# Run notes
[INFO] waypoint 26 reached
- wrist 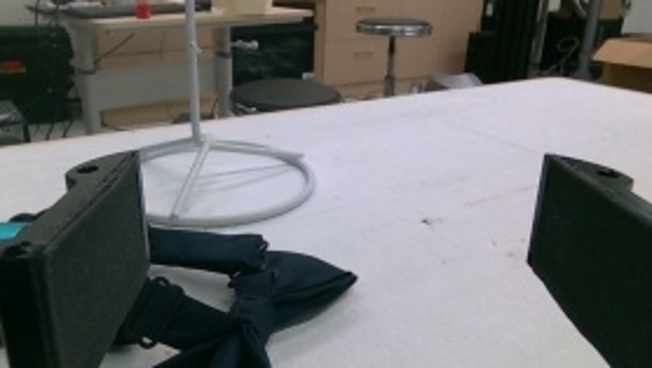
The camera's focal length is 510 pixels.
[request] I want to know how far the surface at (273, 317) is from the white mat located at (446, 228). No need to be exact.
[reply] Close to 13cm.
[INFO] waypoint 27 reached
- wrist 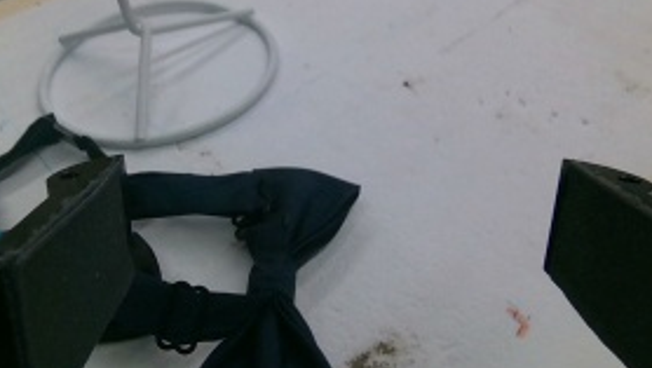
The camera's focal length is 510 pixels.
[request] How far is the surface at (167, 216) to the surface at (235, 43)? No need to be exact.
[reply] It's about 14cm.
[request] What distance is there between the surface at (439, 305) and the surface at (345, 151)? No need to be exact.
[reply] It comes to 9cm.
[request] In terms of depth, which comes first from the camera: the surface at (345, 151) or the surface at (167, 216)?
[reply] It's the surface at (167, 216).
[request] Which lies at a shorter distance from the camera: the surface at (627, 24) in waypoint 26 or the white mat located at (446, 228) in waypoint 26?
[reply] Closer: the white mat located at (446, 228) in waypoint 26
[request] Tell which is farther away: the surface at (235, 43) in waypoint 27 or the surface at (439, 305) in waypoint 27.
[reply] The surface at (235, 43) in waypoint 27 is farther.
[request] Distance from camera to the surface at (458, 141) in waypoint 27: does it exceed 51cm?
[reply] nope
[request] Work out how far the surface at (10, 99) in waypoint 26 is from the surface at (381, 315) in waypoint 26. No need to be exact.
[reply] Around 274cm, point to point.
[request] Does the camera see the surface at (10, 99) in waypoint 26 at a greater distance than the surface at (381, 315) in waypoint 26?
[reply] yep
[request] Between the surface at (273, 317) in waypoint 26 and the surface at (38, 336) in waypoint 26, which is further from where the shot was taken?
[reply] I'd go with the surface at (273, 317) in waypoint 26.
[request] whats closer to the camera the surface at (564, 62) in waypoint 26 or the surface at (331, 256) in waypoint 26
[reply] Pretty sure it's the surface at (331, 256) in waypoint 26.
